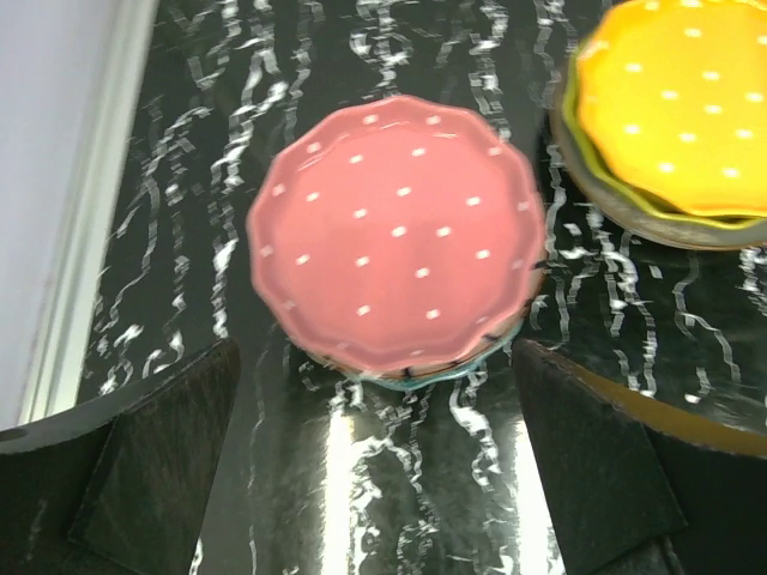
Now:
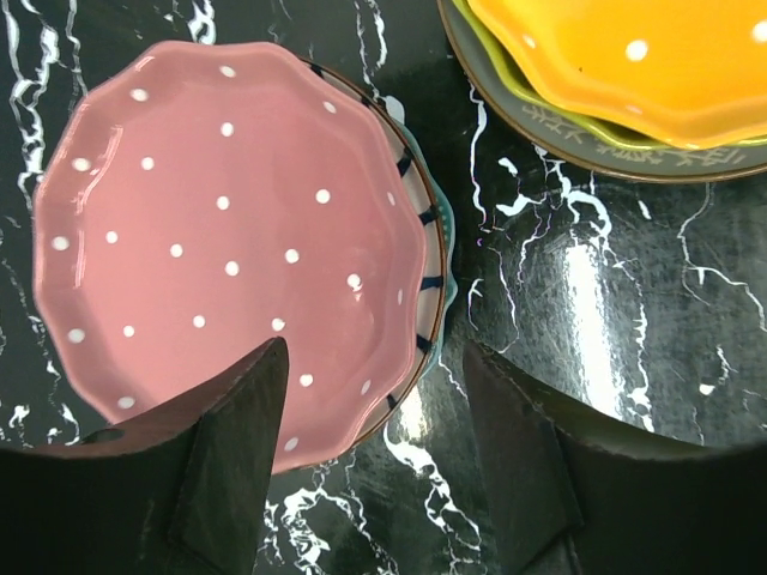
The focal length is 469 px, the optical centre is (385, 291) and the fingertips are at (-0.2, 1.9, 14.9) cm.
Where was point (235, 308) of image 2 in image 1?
[392, 257]
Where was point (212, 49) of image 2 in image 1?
[425, 104]
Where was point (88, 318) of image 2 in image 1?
[279, 242]
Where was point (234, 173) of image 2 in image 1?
[415, 176]
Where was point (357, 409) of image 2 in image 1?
[472, 333]
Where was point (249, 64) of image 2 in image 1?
[448, 119]
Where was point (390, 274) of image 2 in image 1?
[512, 252]
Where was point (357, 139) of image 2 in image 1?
[506, 172]
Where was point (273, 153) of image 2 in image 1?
[445, 171]
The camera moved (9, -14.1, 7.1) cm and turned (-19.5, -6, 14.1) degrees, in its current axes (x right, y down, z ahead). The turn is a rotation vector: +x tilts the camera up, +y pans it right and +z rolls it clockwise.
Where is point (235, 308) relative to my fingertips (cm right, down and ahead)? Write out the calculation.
In image 1: (392, 257)
Lens distortion: small
Corrected for the turn = (392, 257) rotated by (19.5, 6, -14.1) degrees = (414, 79)
Parallax in y = 79 − 308 = -229 px
Pixels from centre = 79 − 291 = -212 px
Depth = (focal length × move down − pixels from centre × move ahead) / parallax = (469 × (-14.1) − (-212) × 7.1) / (-229) = (-6612.9 − (-1505.2)) / (-229) = -5107.7 / (-229) = 22.3 cm
Right of the camera = (x − centre x) × depth / focal length = (235 − 385) × 22.3 / 469 = -7.1 cm
Down from the camera = (y − centre y) × depth / focal length = (308 − 291) × 22.3 / 469 = 0.8 cm
From the fingertips = (right, down, depth) − fingertips = (-7.1, 0.8, 22.3) − (-0.2, 1.9, 14.9) = (-6.9, -1.1, 7.4) cm
If I closed now, would that point be between the fingertips? no
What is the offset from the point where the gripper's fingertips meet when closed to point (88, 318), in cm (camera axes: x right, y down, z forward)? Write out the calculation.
In image 1: (279, 242)
Lens distortion: small
Corrected for the turn = (279, 242) rotated by (19.5, 6, -14.1) degrees = (293, 97)
Parallax in y = 97 − 318 = -221 px
Pixels from centre = 97 − 291 = -194 px
Depth = (focal length × move down − pixels from centre × move ahead) / parallax = (469 × (-14.1) − (-194) × 7.1) / (-221) = (-6612.9 − (-1377.4)) / (-221) = -5235.5 / (-221) = 23.7 cm
Right of the camera ≈ -15.2 cm
Down from the camera ≈ 1.3 cm
From the fingertips = (right, down, depth) − fingertips = (-15.2, 1.3, 23.7) − (-0.2, 1.9, 14.9) = (-15.0, -0.6, 8.8) cm
If I closed now, would that point be between the fingertips? no
